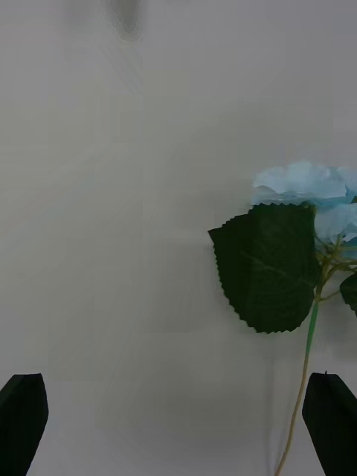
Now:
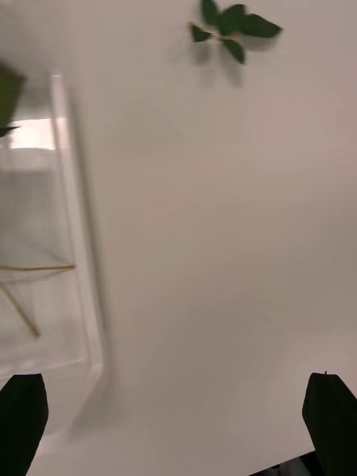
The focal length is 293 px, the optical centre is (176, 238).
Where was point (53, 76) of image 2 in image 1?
out of view
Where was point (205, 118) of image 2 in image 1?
[58, 82]
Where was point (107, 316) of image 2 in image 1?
out of view
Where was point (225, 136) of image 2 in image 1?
[89, 117]
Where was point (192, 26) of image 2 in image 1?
out of view
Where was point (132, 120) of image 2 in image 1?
out of view
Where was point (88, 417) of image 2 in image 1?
out of view
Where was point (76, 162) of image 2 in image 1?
out of view
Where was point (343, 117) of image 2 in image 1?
[317, 120]
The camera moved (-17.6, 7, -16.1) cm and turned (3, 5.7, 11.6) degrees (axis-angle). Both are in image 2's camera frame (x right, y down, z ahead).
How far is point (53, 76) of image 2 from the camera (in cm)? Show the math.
In image 1: out of view, so can't triangulate
Estimated depth ≈ 33.6 cm
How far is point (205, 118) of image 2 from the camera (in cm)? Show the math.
In image 1: (58, 82)
Lens distortion: small
Without the rotation = (58, 82) rotated by (-3, -5.7, -11.6) degrees = (-3, 124)
Shift in x = -3 - 205 = -208 px
Pixels from centre = -3 - 176 = -179 px
Depth = (focal length × move right - pixels from centre × move ahead) / shift = (293 × (-17.6) - (-179) × (-16.1)) / (-208) = (-5156.8 - 2881.9) / (-208) = -8038.7 / (-208) = 38.6 cm
